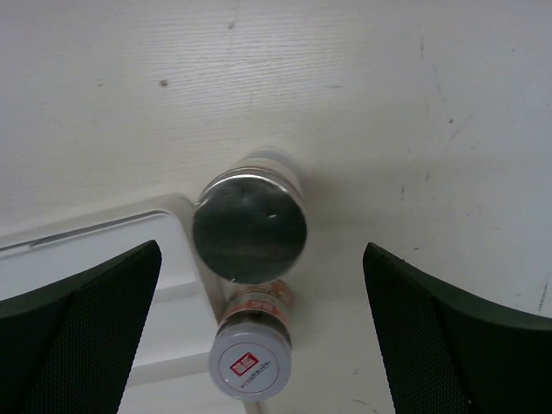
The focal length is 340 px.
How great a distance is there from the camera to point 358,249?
0.32 metres

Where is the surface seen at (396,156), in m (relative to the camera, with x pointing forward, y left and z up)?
(0.298, -0.105, 0.044)

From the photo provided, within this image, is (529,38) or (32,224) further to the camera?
(32,224)

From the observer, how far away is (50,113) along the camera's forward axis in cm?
30.1

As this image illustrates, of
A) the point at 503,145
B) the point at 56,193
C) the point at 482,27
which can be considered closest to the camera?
the point at 482,27

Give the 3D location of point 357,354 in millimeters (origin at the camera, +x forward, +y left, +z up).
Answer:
(347, -84, -151)

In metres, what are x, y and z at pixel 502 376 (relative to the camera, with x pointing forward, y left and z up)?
(0.058, -0.039, -0.030)

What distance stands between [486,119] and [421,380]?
0.27 m

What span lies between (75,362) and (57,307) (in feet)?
0.06

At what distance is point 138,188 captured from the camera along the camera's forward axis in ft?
1.03

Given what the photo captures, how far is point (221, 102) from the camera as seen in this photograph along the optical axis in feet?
0.96

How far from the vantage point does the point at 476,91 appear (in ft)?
0.93

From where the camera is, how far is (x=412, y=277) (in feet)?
0.34

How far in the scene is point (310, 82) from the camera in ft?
0.94

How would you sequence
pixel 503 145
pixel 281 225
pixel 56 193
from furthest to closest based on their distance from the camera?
1. pixel 56 193
2. pixel 503 145
3. pixel 281 225

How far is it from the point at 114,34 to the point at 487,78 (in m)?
0.31

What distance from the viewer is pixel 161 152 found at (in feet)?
1.00

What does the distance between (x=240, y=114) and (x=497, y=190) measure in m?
0.24

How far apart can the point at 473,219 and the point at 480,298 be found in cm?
25.4

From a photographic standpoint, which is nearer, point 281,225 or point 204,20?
point 281,225

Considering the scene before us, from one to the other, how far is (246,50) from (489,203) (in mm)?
251

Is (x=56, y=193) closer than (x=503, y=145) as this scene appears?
No

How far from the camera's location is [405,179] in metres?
0.30
